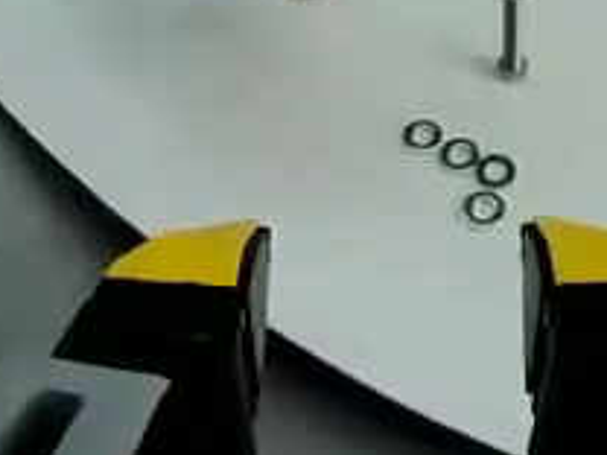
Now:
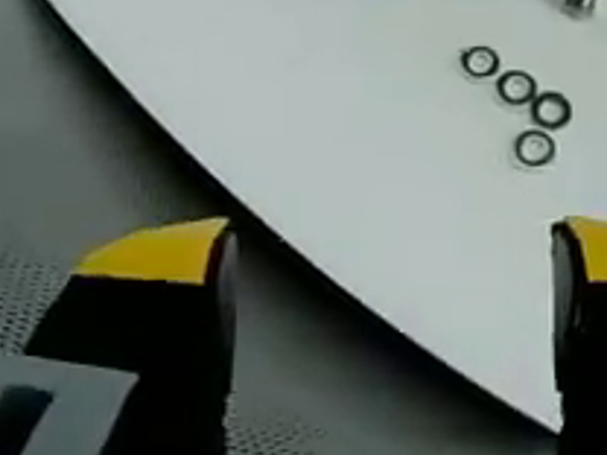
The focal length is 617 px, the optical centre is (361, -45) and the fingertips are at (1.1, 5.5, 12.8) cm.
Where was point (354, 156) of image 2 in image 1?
[314, 235]
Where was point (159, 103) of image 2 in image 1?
[124, 205]
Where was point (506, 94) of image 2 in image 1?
[451, 161]
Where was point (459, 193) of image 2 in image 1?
[421, 259]
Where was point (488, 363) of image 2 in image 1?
[468, 412]
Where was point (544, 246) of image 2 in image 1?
[511, 269]
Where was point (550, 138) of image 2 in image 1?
[498, 196]
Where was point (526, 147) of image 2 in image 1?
[476, 208]
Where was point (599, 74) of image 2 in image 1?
[539, 131]
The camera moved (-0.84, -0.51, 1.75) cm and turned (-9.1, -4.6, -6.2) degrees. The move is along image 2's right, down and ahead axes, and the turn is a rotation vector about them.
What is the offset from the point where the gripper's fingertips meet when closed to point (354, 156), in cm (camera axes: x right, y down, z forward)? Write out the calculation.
Same point in image 1: (314, 235)
Lens distortion: too large to triangulate
Estimated depth: about 26.6 cm
Right of the camera: about -0.3 cm
Down from the camera: about 9.0 cm
From the fingertips = (right, down, depth) - fingertips = (-0.3, 9.0, 26.6) - (1.1, 5.5, 12.8) = (-1.4, 3.5, 13.8) cm
Would closing now pinch that exact spot? no
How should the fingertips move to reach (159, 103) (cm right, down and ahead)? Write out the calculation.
Same point in image 1: (124, 205)
Lens distortion: too large to triangulate
Estimated depth: about 29.6 cm
Right of the camera: about -10.3 cm
Down from the camera: about 7.6 cm
From the fingertips = (right, down, depth) - fingertips = (-10.3, 7.6, 29.6) - (1.1, 5.5, 12.8) = (-11.4, 2.1, 16.8) cm
Would closing now pinch that exact spot? no
